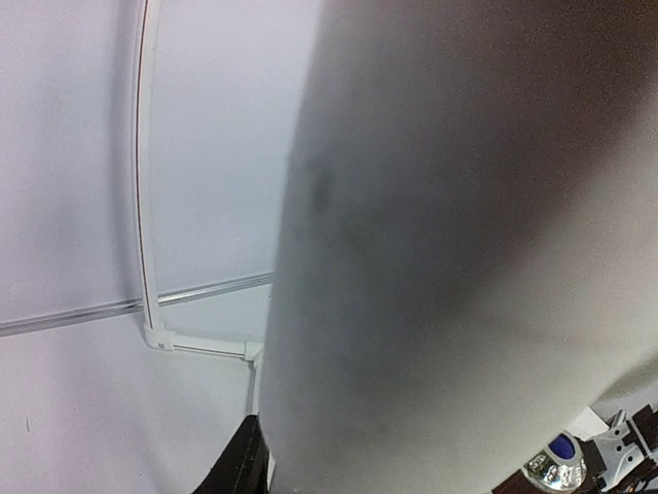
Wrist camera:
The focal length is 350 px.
- What is the distance between the camera and the spot at pixel [180, 84]? Give it in cm. Return JSON.
- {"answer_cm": 45.0}
- i need the depth for the spot at pixel [105, 141]
Give it in cm. Return JSON.
- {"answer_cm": 42.5}
- What's the distance from my viewpoint to the spot at pixel [35, 166]? Give it in cm. Return JSON.
- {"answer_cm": 38.5}
- Please determine whether the spot at pixel [165, 251] is closer to the camera than the spot at pixel [218, 450]. Return JSON.
- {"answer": false}
- In this picture, how far from the camera is the spot at pixel [83, 176]? Give it in cm. Return JSON.
- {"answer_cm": 43.5}
- depth from camera for the spot at pixel [206, 118]
Give it in cm. Return JSON.
- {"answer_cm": 50.1}
